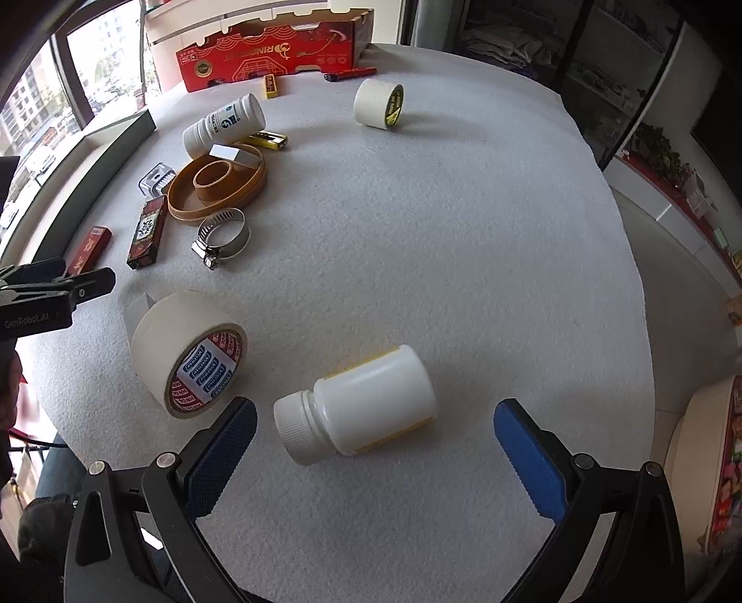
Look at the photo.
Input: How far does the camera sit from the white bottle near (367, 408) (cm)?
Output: The white bottle near (367, 408) sits 10.2 cm from the camera.
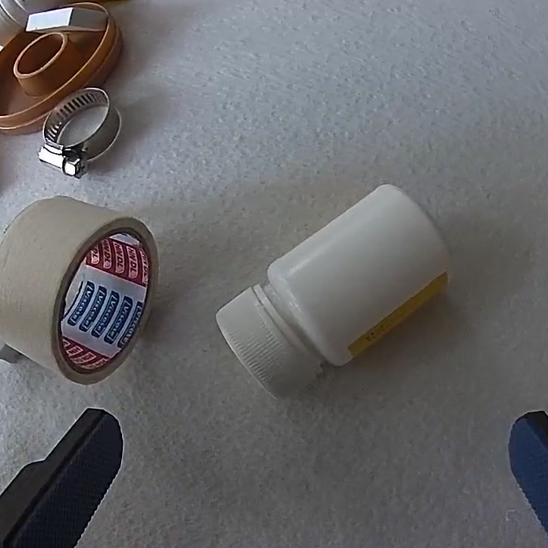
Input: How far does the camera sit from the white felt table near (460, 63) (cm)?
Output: The white felt table near (460, 63) sits 18.3 cm from the camera.
